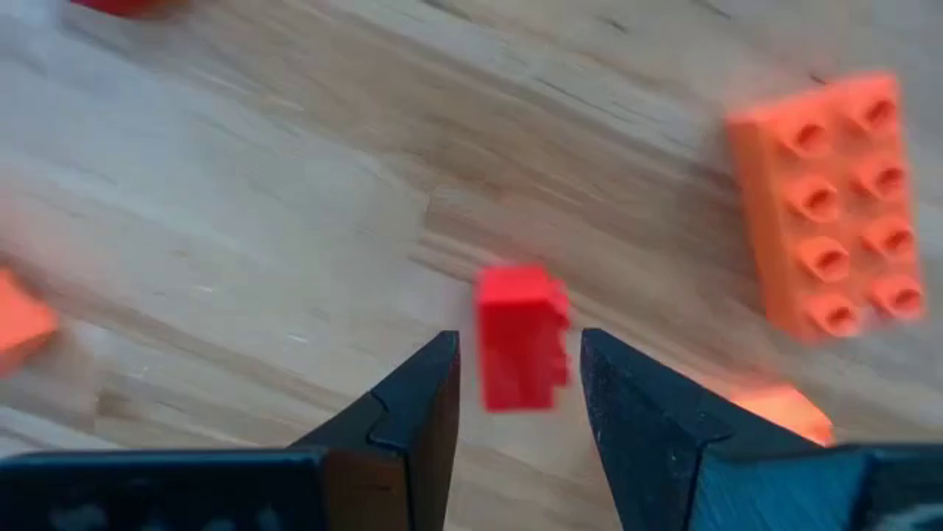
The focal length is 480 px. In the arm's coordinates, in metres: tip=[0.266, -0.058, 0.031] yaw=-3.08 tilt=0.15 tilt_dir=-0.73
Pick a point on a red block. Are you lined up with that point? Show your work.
Red block: pixel (522, 297)
Going straight down, the gripper lands at: (528, 336)
Error right in the picture ≈ -0.001 m
Error up in the picture ≈ 0.010 m
Picture right, in the arm's axes = (cos(yaw), sin(yaw)) = (cos(-3.08), sin(-3.08)) = (-0.998, -0.062)
Picture up, in the arm's axes = (-sin(yaw), cos(yaw)) = (0.062, -0.998)
Move = error right × picture right + error up × picture up = -0.001 × (-0.998, -0.062) + 0.010 × (0.062, -0.998) = (0.002, -0.010) m
New position = tip + move = (0.266, -0.058) + (0.002, -0.010) = (0.268, -0.068) m
Distance to move = √(0.002² + (-0.010)²) = 0.010 m
Lined up (within 0.02 m)? 0.010 < 0.02, so yes
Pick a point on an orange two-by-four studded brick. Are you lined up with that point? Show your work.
Orange two-by-four studded brick: pixel (817, 142)
Going straight down, the gripper lands at: (528, 336)
Error right in the picture ≈ 0.069 m
Error up in the picture ≈ 0.047 m
Picture right, in the arm's axes = (cos(yaw), sin(yaw)) = (cos(-3.08), sin(-3.08)) = (-0.998, -0.062)
Picture up, in the arm's axes = (-sin(yaw), cos(yaw)) = (0.062, -0.998)
Move = error right × picture right + error up × picture up = 0.069 × (-0.998, -0.062) + 0.047 × (0.062, -0.998) = (-0.066, -0.051) m
New position = tip + move = (0.266, -0.058) + (-0.066, -0.051) = (0.200, -0.109) m
Distance to move = √((-0.066)² + (-0.051)²) = 0.083 m
Lined up (within 0.02 m)? 0.083 ≥ 0.02, so no
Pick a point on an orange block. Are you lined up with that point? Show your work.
Orange block: pixel (27, 317)
Going straight down, the gripper lands at: (528, 336)
Error right in the picture ≈ -0.163 m
Error up in the picture ≈ -0.010 m (as if seen from straight overhead; perspective puts the point's pixel above the landing spot)
Picture right, in the arm's axes = (cos(yaw), sin(yaw)) = (cos(-3.08), sin(-3.08)) = (-0.998, -0.062)
Picture up, in the arm's axes = (-sin(yaw), cos(yaw)) = (0.062, -0.998)
Move = error right × picture right + error up × picture up = -0.163 × (-0.998, -0.062) + (-0.010) × (0.062, -0.998) = (0.162, 0.020) m
New position = tip + move = (0.266, -0.058) + (0.162, 0.020) = (0.428, -0.038) m
Distance to move = √(0.162² + 0.020²) = 0.163 m
Lined up (within 0.02 m)? 0.163 ≥ 0.02, so no
